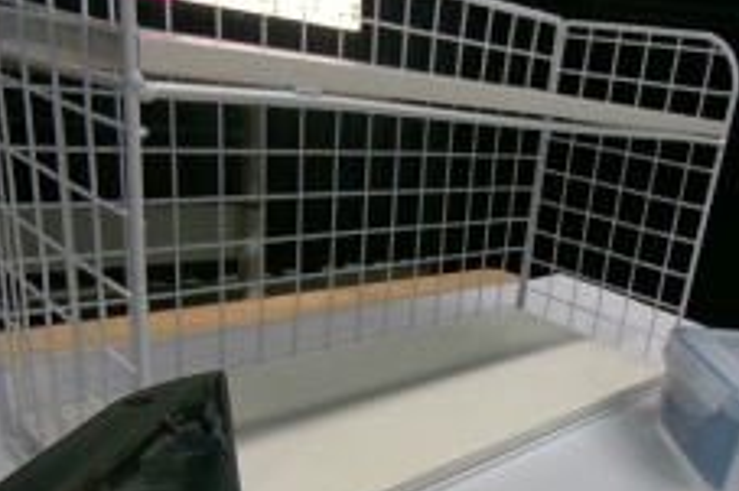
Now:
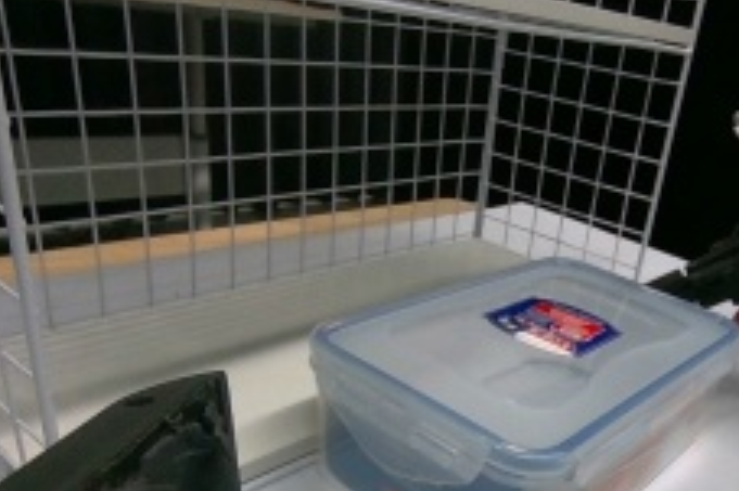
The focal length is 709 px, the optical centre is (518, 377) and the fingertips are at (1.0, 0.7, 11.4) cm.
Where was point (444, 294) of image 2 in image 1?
[484, 363]
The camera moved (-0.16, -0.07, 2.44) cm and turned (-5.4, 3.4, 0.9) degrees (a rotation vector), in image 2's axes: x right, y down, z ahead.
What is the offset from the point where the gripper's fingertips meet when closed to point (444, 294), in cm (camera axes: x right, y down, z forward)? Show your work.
In image 1: (484, 363)
Lens distortion: small
Corrected for the turn = (484, 363) rotated by (5.4, -3.4, -0.9) degrees = (441, 296)
Disparity in x = 441 - 444 = -3 px, too small to triangulate
Depth by eye ≈ 32.8 cm
Right of the camera = (x - centre x) · depth / focal length = (444 - 518) · 32.8 / 709 = -3.4 cm
Down from the camera = (y - centre y) · depth / focal length = (294 - 377) · 32.8 / 709 = -3.8 cm
Offset = (right, down, depth) - fingertips = (-3.4, -3.8, 32.8) - (1.0, 0.7, 11.4) = (-4.4, -4.5, 21.4) cm
Is that point where the fingertips would close? no
